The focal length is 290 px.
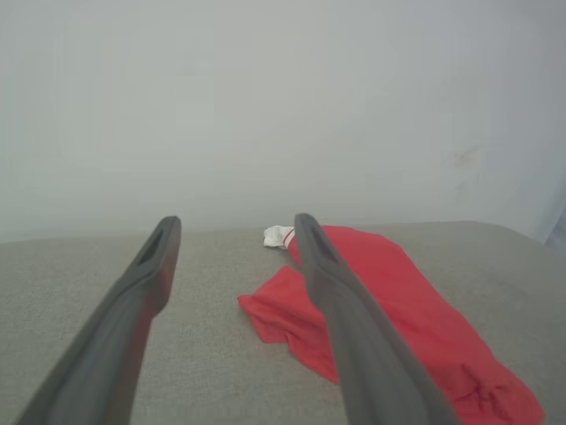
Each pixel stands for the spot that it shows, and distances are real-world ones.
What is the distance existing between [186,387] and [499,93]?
93.3 centimetres

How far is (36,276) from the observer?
328mm

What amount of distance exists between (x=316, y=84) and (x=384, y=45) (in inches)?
6.60

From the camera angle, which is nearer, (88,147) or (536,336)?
(536,336)

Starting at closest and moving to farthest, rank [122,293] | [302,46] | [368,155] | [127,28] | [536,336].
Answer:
[122,293]
[536,336]
[127,28]
[302,46]
[368,155]

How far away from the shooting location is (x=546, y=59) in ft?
2.49

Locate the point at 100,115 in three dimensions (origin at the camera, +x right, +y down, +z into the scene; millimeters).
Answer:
(-345, -183, 501)

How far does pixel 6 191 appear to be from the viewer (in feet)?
1.65

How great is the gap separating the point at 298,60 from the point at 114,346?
2.028ft

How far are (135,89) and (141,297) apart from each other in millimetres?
556

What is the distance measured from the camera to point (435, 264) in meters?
0.47

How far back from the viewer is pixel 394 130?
0.71 m

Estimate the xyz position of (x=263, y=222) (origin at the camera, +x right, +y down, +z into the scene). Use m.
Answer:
(-0.049, 0.025, 0.707)

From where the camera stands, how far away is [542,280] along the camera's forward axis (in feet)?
1.56

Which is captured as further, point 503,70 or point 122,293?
point 503,70

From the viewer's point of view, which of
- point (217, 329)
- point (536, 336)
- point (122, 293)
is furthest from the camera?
point (536, 336)

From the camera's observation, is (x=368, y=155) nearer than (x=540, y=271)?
No

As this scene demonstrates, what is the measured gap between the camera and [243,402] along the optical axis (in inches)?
9.32

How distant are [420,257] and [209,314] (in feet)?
1.13

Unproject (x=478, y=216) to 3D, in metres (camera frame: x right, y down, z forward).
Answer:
(0.595, 0.013, 0.940)

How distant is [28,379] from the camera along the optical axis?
217mm

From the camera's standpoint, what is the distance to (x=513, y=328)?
364mm

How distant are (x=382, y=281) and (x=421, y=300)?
0.145 feet
